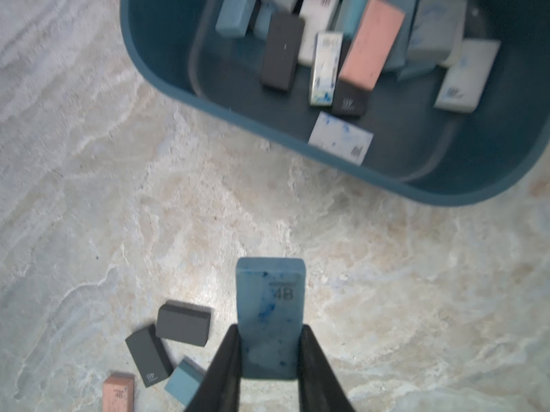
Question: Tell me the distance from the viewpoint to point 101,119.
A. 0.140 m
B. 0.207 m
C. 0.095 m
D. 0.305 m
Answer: B. 0.207 m

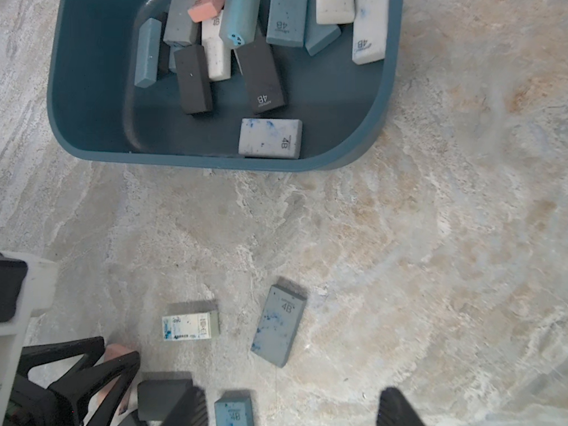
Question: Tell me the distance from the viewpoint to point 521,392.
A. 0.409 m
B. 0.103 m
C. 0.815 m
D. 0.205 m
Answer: D. 0.205 m

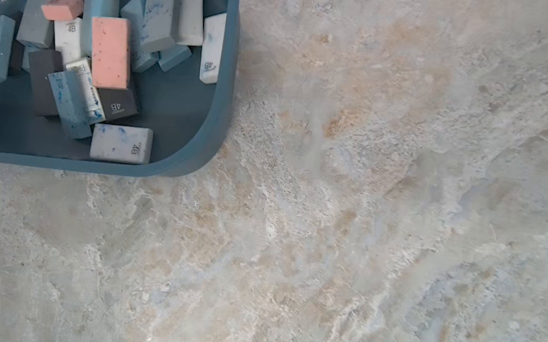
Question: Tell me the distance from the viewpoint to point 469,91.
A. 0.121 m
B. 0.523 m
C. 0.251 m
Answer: C. 0.251 m

